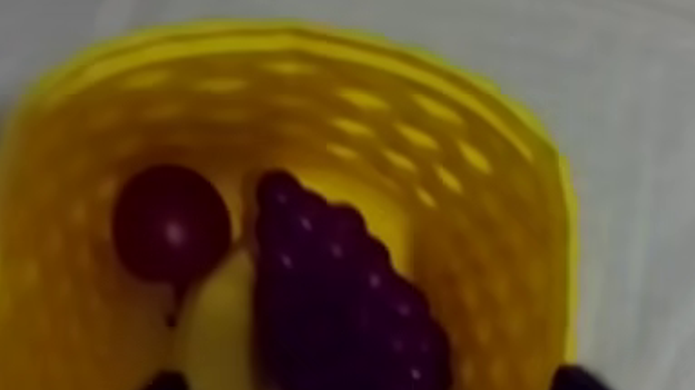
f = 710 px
the small red fruit width (real) (centimeters): 5
the small red fruit at [167, 224] ↔ the basket at [509, 225] distance (centimeters): 14
camera-to-banana distance (centimeters): 28
